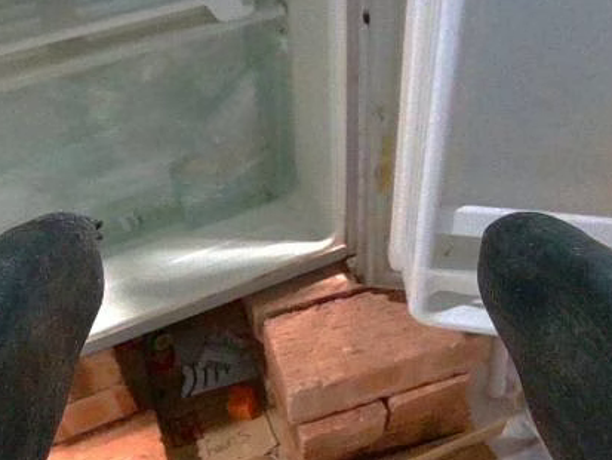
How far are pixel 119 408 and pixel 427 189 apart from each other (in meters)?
0.445

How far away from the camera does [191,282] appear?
1.994ft

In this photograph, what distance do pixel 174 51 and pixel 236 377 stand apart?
17.58 inches

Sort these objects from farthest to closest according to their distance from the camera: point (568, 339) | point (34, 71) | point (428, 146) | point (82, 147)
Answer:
point (82, 147)
point (34, 71)
point (428, 146)
point (568, 339)

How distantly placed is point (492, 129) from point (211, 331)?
54.4 centimetres

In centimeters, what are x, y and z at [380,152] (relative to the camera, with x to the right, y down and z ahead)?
(6.0, -6.3, 49.9)

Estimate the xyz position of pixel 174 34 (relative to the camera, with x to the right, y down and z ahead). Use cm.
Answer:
(-11.2, -16.5, 50.0)

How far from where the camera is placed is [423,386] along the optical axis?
2.141 ft

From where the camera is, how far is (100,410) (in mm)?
657

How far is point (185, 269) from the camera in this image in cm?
61.9

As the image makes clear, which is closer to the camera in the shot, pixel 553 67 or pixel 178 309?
pixel 553 67

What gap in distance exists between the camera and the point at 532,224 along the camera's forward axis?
9.3 centimetres

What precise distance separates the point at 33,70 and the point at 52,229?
1.463 feet

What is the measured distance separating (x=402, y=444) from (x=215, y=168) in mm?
374

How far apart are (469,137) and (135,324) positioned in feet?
1.176

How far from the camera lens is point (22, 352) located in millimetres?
68

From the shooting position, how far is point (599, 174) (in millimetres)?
439

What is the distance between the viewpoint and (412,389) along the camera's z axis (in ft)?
2.131

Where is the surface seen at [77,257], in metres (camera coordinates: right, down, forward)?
(-0.033, 0.004, 0.086)

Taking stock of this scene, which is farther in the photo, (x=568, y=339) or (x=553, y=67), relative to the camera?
(x=553, y=67)

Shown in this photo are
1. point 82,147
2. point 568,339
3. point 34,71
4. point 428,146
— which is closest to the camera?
point 568,339

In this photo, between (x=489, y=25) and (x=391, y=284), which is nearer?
(x=489, y=25)

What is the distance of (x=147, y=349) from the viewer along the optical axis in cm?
81.0
